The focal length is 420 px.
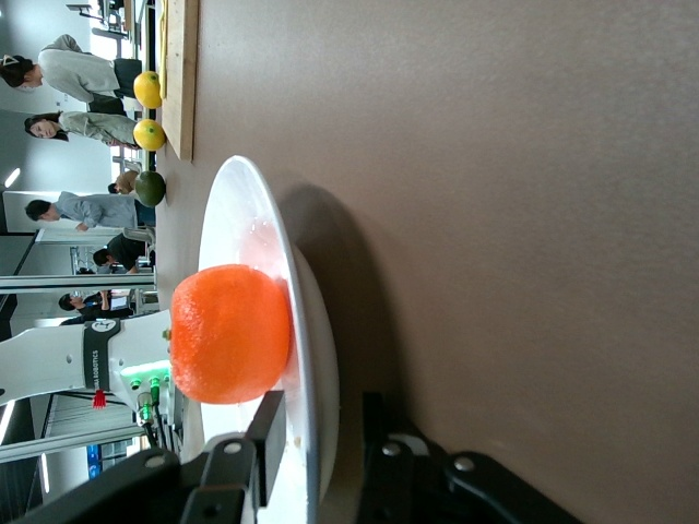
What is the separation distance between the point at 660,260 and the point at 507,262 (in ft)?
0.110

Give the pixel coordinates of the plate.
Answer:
(246, 219)

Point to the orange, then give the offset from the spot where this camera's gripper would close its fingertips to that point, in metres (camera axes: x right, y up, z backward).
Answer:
(229,333), offset (-0.045, 0.028, -0.028)

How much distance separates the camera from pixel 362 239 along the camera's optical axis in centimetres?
16.5

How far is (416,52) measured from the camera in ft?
0.429

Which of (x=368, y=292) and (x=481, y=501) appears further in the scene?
(x=368, y=292)

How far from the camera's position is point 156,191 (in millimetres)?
979

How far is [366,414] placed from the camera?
140 mm

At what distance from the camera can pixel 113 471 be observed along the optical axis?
0.106m

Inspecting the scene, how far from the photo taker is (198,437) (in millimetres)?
585

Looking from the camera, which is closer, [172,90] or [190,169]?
[190,169]

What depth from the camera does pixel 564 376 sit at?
89 millimetres

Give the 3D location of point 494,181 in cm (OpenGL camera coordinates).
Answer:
(3.5, 2.0, -10.5)

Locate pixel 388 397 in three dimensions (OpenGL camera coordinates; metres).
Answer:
(0.013, -0.049, -0.154)

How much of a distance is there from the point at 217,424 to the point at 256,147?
19.1 cm

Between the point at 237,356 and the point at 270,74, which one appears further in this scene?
the point at 270,74

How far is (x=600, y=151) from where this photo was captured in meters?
0.081

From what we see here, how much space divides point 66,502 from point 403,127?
13.5cm

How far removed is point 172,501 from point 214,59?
1.382 ft
